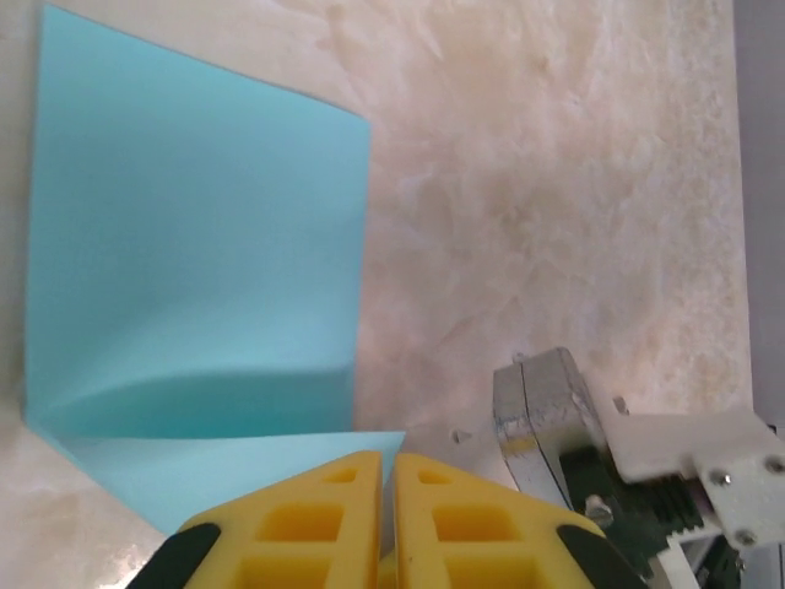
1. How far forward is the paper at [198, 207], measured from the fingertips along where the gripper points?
6.3 cm
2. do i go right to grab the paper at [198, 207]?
no
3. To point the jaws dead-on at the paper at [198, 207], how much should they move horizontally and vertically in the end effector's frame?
left by 5.4 cm and up by 3.6 cm
